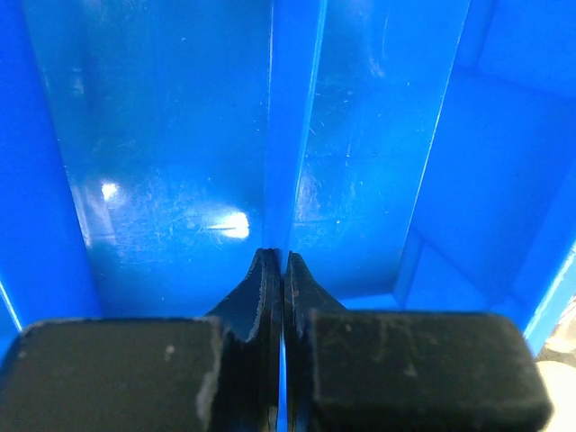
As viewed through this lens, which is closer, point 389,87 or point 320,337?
point 320,337

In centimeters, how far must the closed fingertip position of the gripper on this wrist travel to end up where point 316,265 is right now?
5.3

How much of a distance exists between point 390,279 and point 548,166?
11.1cm

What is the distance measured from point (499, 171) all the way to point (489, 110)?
0.085 ft

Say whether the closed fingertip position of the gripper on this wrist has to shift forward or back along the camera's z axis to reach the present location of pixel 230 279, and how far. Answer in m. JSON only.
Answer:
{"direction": "forward", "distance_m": 0.039}

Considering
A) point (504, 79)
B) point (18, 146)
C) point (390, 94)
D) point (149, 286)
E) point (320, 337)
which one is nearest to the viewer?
point (320, 337)

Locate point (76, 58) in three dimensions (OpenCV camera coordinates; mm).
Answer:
(-77, -58, 126)

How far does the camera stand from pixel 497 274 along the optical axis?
5.92 inches

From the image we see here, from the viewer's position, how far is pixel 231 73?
0.457 ft

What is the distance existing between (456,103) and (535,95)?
36 millimetres

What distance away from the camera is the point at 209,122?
0.482 ft

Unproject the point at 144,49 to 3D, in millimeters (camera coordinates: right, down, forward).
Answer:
(-53, -62, 129)

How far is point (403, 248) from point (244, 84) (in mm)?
129

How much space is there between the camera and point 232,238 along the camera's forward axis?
17.7 centimetres

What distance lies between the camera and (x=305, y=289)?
3.98 inches

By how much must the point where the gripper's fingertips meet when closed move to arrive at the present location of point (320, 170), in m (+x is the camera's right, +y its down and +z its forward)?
(0.019, -0.041, 0.021)

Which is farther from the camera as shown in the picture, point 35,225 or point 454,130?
point 454,130

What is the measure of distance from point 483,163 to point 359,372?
5.82 inches

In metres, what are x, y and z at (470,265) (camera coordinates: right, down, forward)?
(0.084, 0.022, 0.163)

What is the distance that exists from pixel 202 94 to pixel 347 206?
8.9 cm

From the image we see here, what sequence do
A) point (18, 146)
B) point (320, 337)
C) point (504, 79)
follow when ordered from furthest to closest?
point (504, 79)
point (18, 146)
point (320, 337)

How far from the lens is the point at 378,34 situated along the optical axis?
0.145 meters

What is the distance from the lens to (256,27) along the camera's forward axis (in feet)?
0.437

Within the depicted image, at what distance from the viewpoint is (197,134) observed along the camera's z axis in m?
0.148

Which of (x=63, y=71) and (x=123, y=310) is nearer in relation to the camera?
(x=63, y=71)

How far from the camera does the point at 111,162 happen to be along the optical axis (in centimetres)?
14.6

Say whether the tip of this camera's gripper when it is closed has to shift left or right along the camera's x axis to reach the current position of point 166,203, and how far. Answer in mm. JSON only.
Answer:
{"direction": "left", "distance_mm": 52}
